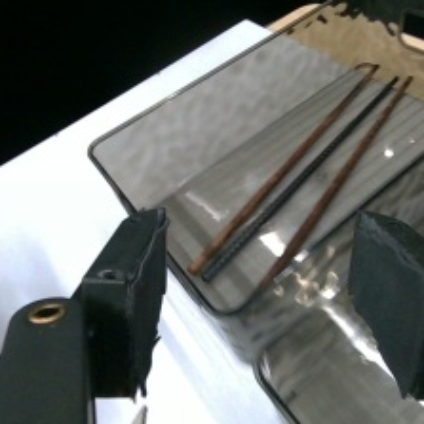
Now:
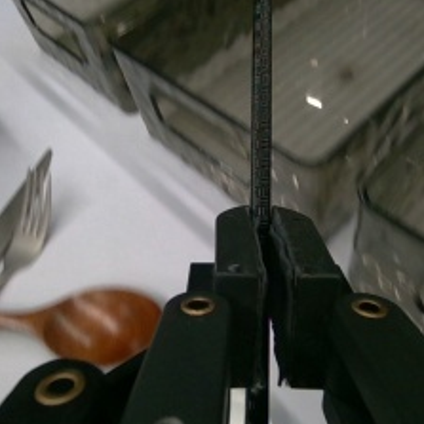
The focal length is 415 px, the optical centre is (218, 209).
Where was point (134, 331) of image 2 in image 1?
out of view
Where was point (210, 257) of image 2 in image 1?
out of view
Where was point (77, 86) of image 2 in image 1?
[177, 293]
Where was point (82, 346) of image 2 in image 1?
out of view
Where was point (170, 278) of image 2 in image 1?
out of view
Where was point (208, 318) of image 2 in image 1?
on the gripper
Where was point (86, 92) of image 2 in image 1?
[189, 307]
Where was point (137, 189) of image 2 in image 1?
out of view
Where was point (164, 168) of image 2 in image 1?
out of view
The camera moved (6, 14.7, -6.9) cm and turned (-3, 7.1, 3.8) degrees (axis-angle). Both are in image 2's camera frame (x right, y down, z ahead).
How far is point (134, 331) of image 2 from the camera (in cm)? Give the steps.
Same point in image 1: out of view, so can't triangulate
Depth ≈ 19.6 cm
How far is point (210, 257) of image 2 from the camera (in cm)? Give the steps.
Same point in image 1: out of view, so can't triangulate
Depth ≈ 23.0 cm
